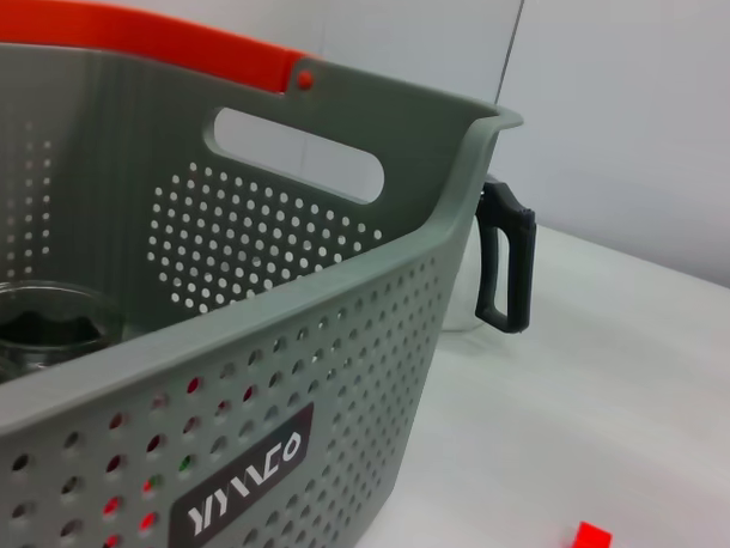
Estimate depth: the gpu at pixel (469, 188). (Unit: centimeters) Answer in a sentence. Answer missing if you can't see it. missing
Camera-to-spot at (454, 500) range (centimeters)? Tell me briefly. About 37.4 cm from the camera.
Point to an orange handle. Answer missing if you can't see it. (163, 40)
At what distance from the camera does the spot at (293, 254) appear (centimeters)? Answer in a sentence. It's about 39.8 cm away.
